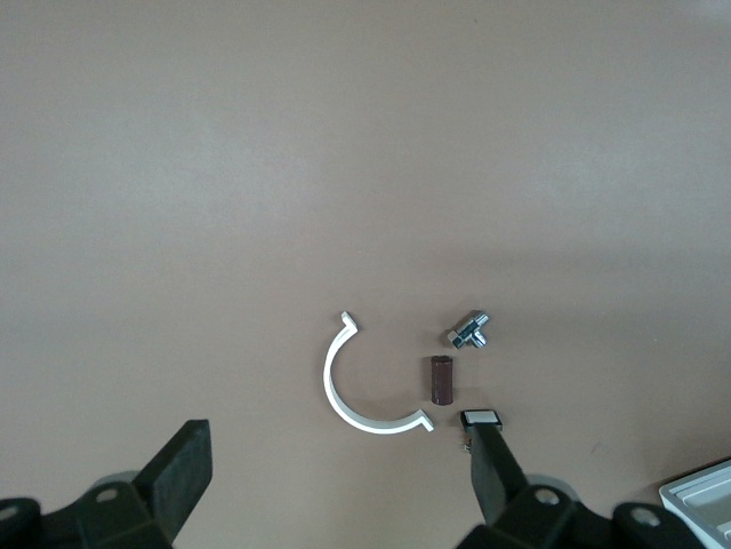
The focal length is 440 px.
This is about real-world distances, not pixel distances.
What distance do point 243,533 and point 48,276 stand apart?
1.485 feet

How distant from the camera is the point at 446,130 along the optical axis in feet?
1.846

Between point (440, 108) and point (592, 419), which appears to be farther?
point (592, 419)

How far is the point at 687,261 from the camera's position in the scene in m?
0.594

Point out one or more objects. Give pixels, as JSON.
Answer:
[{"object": "white half ring", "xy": [383, 427]}]

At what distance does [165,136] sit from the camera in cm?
55.8

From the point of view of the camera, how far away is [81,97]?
549 mm

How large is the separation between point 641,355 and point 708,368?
101 millimetres

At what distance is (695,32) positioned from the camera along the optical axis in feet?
1.802

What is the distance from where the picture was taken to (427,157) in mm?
568

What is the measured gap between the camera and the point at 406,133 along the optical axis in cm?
56.2

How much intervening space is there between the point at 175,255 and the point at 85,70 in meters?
0.250

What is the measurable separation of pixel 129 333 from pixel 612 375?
670mm

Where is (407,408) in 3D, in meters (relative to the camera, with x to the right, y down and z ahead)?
(0.053, 0.181, 0.620)

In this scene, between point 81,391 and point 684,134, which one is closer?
point 684,134

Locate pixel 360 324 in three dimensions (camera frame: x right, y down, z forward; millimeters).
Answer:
(-12, 61, 600)

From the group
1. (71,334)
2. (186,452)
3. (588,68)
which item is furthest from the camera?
(71,334)

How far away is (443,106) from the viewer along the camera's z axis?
0.558m
